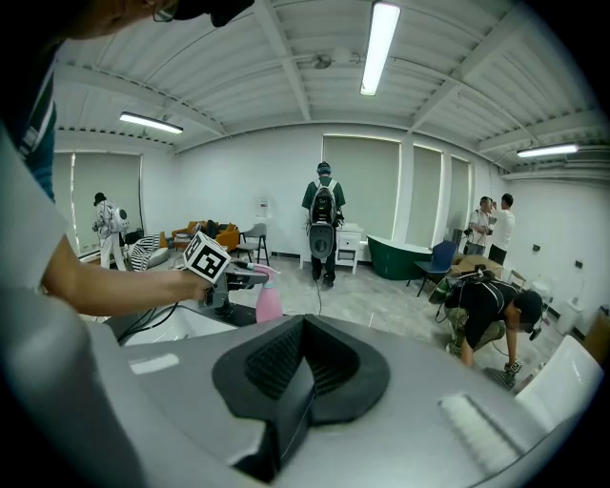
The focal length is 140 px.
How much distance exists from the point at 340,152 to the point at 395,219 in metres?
1.80

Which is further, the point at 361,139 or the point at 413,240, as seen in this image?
the point at 413,240

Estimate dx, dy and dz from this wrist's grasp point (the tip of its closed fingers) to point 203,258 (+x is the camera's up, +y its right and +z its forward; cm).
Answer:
(2.2, -19.0, 14.1)

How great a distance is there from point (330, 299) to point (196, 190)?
4.16 meters

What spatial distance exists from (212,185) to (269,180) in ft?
5.26

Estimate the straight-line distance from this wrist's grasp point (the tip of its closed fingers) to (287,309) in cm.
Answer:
174.5

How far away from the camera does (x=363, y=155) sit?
252.5 centimetres

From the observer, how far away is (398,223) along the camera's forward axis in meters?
2.65

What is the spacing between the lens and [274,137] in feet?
8.60

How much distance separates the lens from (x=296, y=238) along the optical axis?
308.5cm

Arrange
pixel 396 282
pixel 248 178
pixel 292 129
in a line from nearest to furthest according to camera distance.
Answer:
pixel 396 282
pixel 292 129
pixel 248 178

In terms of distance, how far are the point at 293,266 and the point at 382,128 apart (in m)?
3.35

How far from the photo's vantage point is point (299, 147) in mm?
2603

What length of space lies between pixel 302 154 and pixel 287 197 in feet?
3.06

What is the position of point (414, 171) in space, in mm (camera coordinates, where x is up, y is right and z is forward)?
(1500, 2289, 2395)

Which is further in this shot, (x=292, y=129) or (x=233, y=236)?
(x=233, y=236)

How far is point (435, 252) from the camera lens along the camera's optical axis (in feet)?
6.18

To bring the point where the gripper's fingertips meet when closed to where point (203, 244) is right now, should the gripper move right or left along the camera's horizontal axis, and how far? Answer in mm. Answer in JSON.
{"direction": "left", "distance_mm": 187}

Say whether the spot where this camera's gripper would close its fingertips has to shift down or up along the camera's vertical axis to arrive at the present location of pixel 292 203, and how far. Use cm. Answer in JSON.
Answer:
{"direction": "up", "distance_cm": 87.1}

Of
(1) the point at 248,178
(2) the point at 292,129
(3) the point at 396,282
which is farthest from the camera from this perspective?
(1) the point at 248,178

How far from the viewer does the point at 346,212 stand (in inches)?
113.69

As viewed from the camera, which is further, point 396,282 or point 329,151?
point 329,151

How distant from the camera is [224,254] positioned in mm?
270

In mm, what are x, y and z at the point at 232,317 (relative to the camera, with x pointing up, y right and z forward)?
(-266, -256, 447)

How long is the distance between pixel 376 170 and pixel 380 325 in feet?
8.99

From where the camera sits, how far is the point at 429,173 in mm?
2333

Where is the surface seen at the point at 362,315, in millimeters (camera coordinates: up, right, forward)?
(-872, 695, 1545)
